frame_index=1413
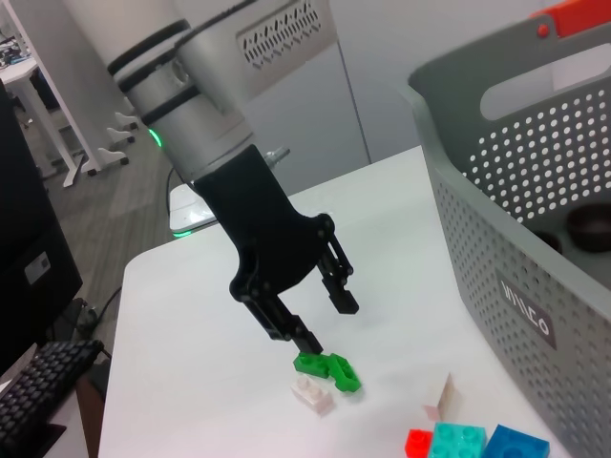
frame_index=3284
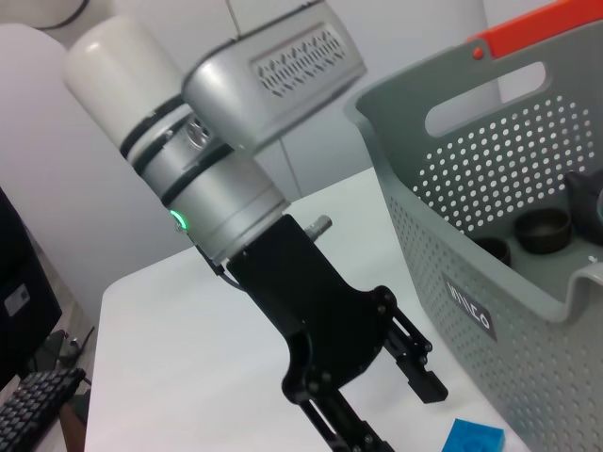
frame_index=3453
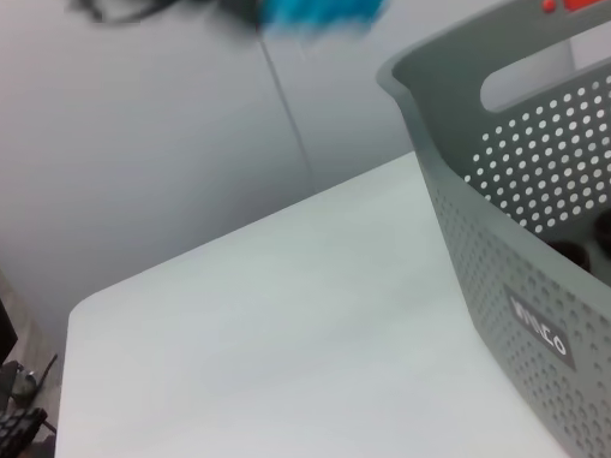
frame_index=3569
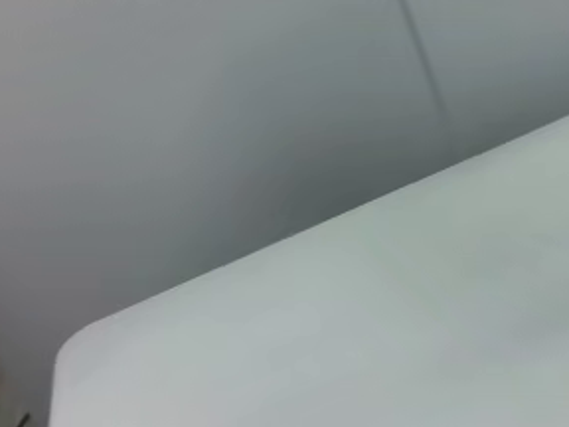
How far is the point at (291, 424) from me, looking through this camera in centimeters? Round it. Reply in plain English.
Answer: Looking through the camera, the point at (291, 424) is about 58 cm away.
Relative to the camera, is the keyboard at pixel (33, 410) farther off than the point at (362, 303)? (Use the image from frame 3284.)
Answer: yes
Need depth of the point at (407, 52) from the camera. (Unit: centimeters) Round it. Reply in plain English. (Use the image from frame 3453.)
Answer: The point at (407, 52) has a depth from the camera of 42 cm.
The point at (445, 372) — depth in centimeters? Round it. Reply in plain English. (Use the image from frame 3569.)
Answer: Looking through the camera, the point at (445, 372) is about 56 cm away.
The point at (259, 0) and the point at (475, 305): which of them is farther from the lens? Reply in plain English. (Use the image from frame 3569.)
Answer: Out of the point at (259, 0) and the point at (475, 305), the one further from the camera is the point at (259, 0).
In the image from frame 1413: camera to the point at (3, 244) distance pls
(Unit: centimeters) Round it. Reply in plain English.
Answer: The point at (3, 244) sits 80 cm from the camera.
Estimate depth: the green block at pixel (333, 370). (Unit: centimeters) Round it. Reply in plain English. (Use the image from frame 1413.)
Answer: From the lens, the green block at pixel (333, 370) is about 44 cm away.
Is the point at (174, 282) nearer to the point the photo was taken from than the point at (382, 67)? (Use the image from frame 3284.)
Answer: yes
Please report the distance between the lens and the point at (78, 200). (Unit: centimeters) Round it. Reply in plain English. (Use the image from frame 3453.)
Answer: The distance from the camera to the point at (78, 200) comes out to 83 cm.
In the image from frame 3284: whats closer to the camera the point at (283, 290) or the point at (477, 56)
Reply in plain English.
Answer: Of the point at (283, 290) and the point at (477, 56), the shallower in depth is the point at (283, 290).
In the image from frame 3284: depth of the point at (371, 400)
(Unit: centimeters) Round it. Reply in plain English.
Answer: The camera is separated from the point at (371, 400) by 42 cm.
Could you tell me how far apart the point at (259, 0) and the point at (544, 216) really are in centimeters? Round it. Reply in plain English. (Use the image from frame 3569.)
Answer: The distance from the point at (259, 0) to the point at (544, 216) is 26 cm.
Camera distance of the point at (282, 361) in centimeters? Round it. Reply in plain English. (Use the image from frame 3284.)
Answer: The image puts the point at (282, 361) at a depth of 49 cm.
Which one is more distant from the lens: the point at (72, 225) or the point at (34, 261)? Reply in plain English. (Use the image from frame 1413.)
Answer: Ranking the point at (72, 225) and the point at (34, 261) by depth, the farther comes out as the point at (72, 225).
